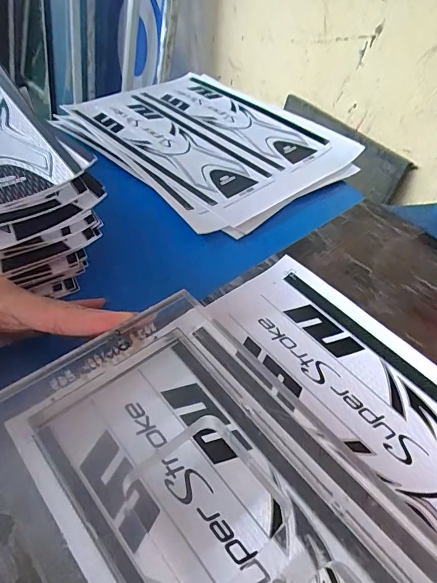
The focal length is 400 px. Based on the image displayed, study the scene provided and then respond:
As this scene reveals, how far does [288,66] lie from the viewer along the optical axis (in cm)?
119.5

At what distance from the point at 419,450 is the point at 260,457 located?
3.97 inches

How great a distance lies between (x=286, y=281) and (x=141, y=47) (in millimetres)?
2057

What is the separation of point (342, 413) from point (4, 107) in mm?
369

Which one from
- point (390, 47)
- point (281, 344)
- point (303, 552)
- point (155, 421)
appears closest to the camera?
point (303, 552)

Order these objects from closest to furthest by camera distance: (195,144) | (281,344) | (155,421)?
1. (155,421)
2. (281,344)
3. (195,144)

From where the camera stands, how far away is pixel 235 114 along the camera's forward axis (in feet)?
1.906

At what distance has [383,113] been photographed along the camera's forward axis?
0.996 m

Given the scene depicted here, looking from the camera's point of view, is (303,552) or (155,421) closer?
(303,552)

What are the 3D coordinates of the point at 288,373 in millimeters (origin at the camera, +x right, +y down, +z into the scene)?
(47, 56, 272)

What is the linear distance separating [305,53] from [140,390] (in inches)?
47.94

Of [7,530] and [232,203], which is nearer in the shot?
[7,530]

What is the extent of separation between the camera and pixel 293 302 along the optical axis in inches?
12.38

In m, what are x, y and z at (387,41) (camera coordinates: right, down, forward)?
(0.402, -0.596, 0.955)

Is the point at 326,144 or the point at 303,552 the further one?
the point at 326,144

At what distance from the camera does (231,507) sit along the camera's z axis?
0.215 metres

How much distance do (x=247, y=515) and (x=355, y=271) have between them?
0.214m

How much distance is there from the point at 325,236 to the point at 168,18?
1.548 m

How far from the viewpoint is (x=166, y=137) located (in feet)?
1.696

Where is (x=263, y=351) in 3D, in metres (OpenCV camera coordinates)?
(0.031, 0.042, 0.281)

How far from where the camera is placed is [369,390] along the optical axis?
267 millimetres

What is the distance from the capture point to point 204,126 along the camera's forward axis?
55.2cm

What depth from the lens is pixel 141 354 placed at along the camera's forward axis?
0.818 ft
